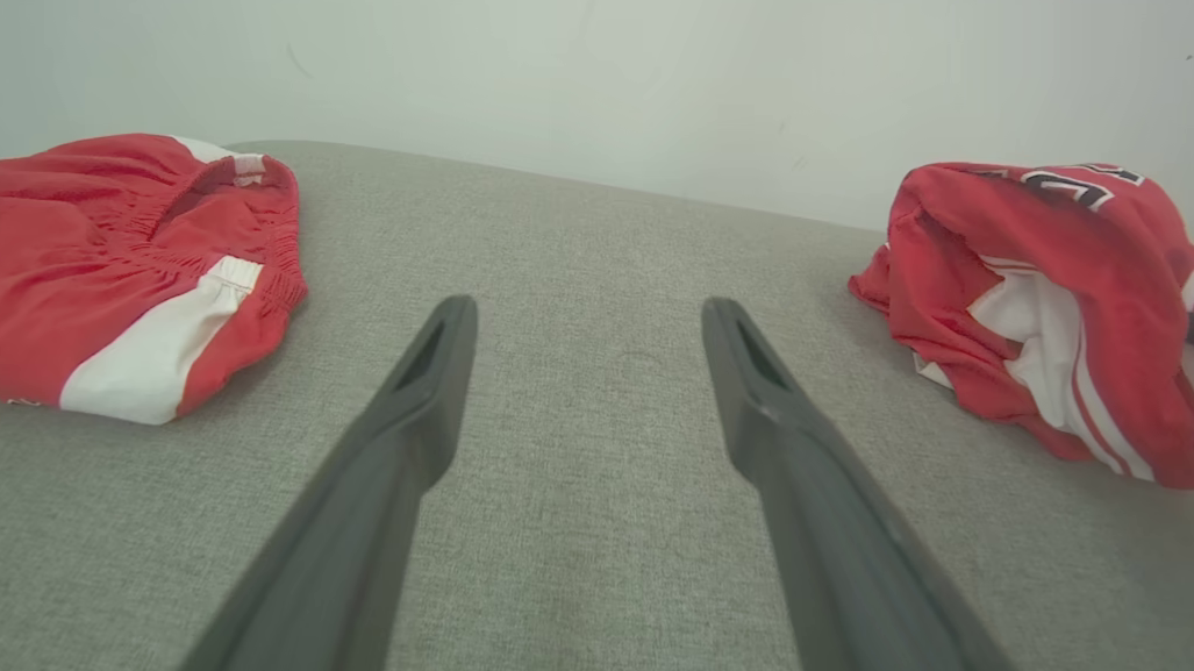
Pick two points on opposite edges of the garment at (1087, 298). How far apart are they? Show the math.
Real size ≈ 12.7 cm
Edge pixels: (1024, 426), (1148, 179)
Apparent size = √((1148 − 1024)² + (426 − 179)²) = 276 px
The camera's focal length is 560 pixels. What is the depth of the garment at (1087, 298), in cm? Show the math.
Distance from the camera = focal length × real size ÷ apparent size = 560 × 12.7 ÷ 276 = 25.8 cm
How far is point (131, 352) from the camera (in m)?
0.21
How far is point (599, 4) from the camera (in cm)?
58.6
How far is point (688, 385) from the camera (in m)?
0.27
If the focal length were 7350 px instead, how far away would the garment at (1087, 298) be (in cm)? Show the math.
Distance from the camera = focal length × real size ÷ apparent size = 7350 × 12.7 ÷ 276 = 338.2 cm
